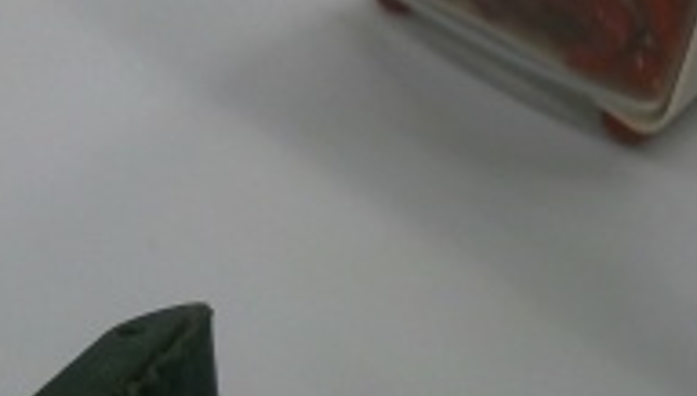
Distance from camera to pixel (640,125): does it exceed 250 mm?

Nope.

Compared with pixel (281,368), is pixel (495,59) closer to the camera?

Nope.

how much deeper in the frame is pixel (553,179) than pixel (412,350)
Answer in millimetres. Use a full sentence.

From the viewpoint, pixel (553,179) is farther than pixel (412,350) by approximately 36 mm.

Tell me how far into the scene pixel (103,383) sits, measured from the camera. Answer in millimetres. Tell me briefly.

The image puts pixel (103,383) at a depth of 77 mm.

